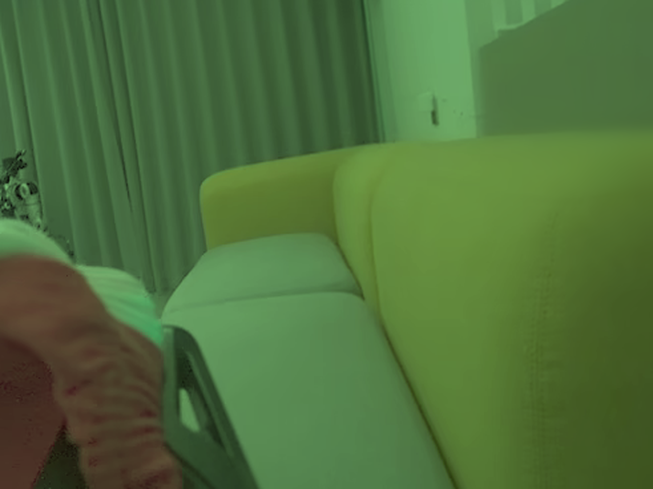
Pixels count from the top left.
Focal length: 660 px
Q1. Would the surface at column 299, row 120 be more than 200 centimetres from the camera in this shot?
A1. Yes

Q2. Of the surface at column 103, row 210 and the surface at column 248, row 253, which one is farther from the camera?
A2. The surface at column 103, row 210

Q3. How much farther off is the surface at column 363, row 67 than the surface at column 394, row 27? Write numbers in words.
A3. Eighty-three centimetres

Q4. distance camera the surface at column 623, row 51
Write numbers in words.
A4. One hundred ten centimetres

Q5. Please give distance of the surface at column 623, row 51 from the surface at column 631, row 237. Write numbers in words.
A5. Sixty-one centimetres

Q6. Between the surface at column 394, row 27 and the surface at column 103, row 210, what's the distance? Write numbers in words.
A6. One hundred ninety-one centimetres

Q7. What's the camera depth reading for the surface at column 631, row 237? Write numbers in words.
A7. Fifty-eight centimetres

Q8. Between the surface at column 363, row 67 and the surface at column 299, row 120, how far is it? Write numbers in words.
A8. Forty-three centimetres

